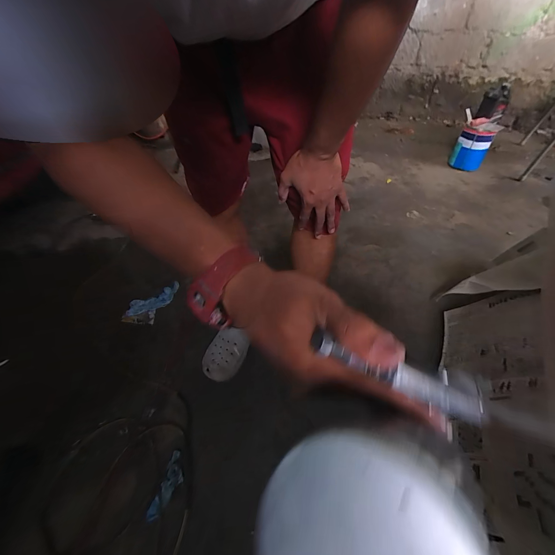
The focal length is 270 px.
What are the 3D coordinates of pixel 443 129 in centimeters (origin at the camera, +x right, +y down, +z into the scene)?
(134.7, -119.9, 220.1)

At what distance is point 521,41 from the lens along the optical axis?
1749mm

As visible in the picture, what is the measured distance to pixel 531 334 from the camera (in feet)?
1.91

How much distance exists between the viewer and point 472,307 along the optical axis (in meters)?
0.82

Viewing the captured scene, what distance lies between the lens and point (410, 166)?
5.533 feet

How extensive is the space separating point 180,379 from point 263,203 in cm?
108.8

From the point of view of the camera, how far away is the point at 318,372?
176 mm

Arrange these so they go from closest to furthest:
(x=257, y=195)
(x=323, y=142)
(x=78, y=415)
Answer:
(x=323, y=142) → (x=78, y=415) → (x=257, y=195)

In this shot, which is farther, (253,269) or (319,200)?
(319,200)

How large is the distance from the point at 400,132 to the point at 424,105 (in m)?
0.44

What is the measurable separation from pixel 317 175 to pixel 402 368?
0.42 metres

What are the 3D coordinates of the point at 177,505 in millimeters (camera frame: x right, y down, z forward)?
(-222, 507, 604)

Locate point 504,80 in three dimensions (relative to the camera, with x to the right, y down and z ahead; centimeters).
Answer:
(161.9, -140.5, 193.9)

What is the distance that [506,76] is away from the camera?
189.3 cm

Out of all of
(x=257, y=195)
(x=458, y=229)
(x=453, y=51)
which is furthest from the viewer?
(x=453, y=51)

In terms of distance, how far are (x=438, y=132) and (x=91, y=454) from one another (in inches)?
112.40

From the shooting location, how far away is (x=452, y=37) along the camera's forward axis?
74.19 inches

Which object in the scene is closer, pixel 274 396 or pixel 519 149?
pixel 274 396

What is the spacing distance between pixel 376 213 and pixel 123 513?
55.13 inches

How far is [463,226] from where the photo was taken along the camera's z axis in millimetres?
1242

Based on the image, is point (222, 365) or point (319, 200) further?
point (222, 365)

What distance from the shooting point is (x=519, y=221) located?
1.21m

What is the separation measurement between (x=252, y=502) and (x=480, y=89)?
2.80 m
